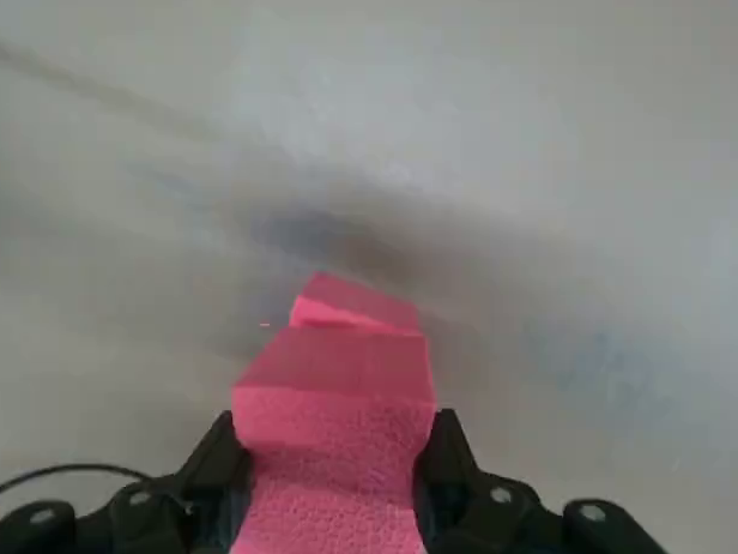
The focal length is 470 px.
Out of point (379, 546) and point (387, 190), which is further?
point (387, 190)

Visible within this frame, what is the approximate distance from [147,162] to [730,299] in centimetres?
34.6

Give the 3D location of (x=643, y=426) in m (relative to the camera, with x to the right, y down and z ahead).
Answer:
(0.173, 0.094, 0.288)

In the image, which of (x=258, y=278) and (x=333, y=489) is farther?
(x=258, y=278)

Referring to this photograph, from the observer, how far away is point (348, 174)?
0.260m

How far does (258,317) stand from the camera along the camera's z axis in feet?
0.913

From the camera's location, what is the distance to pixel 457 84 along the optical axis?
24.9 centimetres

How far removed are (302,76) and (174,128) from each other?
0.253 feet

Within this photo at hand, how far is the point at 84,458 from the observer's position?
0.300 meters

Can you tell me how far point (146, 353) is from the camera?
28.4 centimetres

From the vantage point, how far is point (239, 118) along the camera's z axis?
25.5cm

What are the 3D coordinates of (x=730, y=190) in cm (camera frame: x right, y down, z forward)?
(20.2, -4.9, 25.7)

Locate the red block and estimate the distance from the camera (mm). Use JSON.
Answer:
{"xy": [334, 409], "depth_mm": 122}

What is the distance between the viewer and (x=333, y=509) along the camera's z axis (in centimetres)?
12.6

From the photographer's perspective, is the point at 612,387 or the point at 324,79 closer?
the point at 324,79

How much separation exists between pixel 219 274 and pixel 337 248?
71mm

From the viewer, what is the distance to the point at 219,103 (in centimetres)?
25.4

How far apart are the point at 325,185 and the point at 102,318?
6.26 inches
